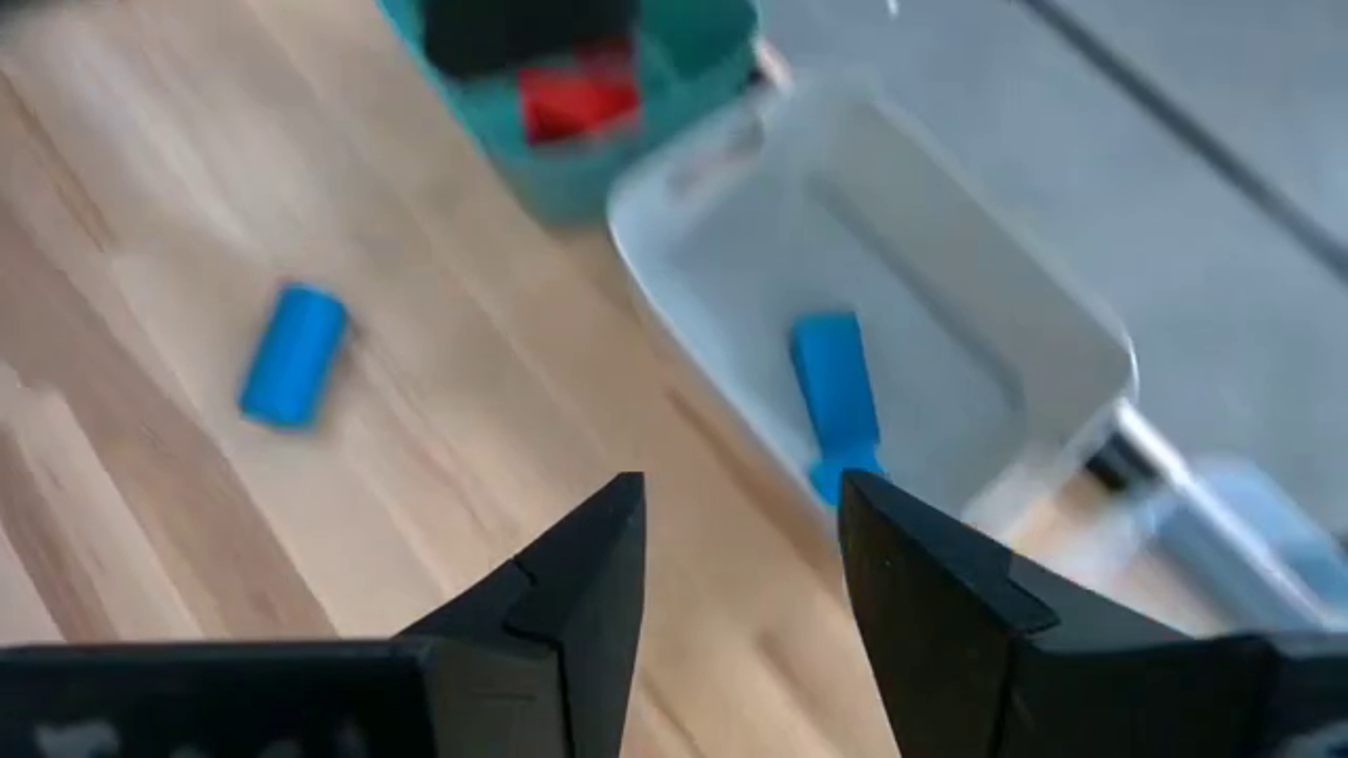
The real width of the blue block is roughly 0.031 m.
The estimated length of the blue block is 0.065 m.
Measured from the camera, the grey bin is 0.330 m away.
